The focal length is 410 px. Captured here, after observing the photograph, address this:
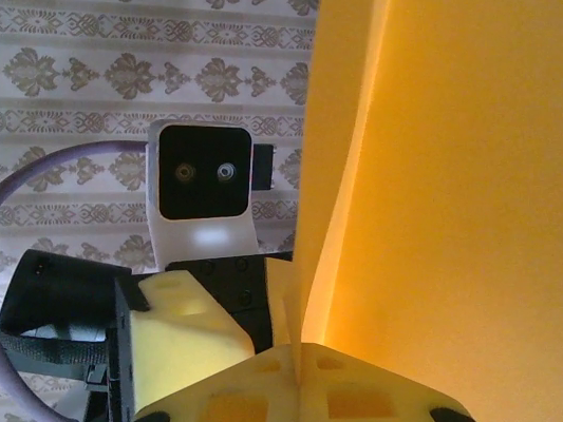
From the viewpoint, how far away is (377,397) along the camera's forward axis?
0.070 m

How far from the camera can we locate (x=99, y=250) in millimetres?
664

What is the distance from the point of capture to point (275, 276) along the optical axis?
0.624ft

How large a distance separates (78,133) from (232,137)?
0.532m

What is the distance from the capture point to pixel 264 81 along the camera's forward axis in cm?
66.4

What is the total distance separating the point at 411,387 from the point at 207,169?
143 millimetres

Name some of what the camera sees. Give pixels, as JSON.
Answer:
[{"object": "sheet", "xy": [481, 217]}]

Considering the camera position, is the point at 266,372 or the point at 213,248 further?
the point at 213,248

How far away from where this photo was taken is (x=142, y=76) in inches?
24.82

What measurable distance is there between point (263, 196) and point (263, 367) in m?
0.623

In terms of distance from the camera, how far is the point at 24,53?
596 millimetres

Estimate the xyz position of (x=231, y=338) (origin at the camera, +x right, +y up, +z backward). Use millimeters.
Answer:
(-13, -34, -111)

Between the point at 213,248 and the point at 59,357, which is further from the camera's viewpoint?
the point at 59,357

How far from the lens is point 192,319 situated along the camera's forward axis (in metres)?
0.118

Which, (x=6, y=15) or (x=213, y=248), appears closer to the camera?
(x=213, y=248)

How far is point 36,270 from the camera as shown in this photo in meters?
0.219

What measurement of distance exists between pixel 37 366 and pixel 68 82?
0.504 m

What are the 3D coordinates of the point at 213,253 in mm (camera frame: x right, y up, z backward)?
(-33, -21, -201)
